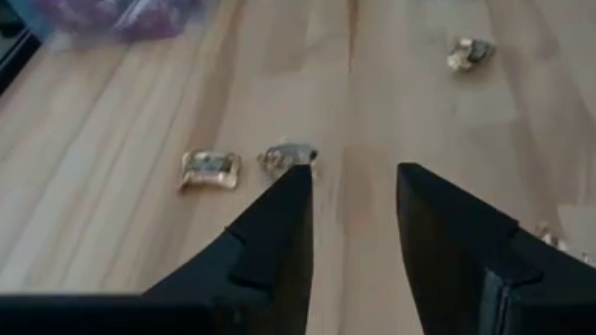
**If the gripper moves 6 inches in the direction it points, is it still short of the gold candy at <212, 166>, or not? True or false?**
true

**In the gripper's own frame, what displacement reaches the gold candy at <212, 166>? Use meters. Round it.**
left by 0.08 meters, then down by 0.13 meters, then forward by 0.25 meters

